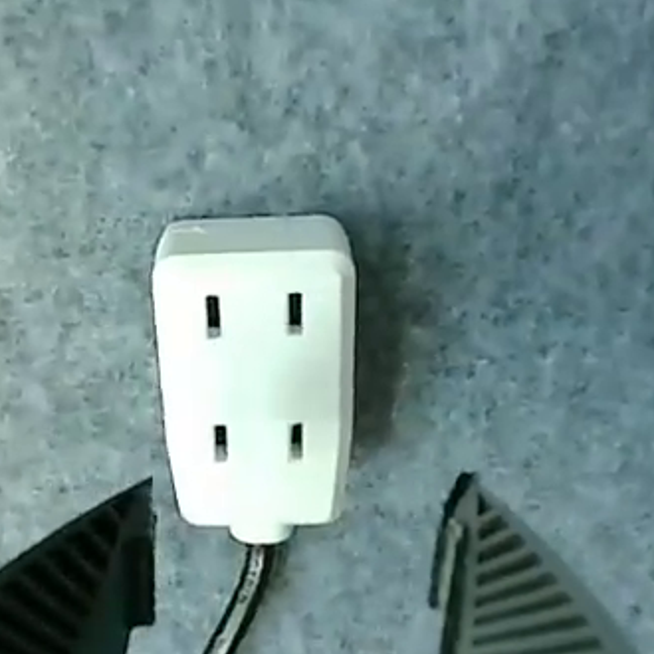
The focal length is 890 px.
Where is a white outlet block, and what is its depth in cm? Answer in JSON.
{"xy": [254, 369], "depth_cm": 13.6}
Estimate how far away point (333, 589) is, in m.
0.176
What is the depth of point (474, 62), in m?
0.134
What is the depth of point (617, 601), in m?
0.177
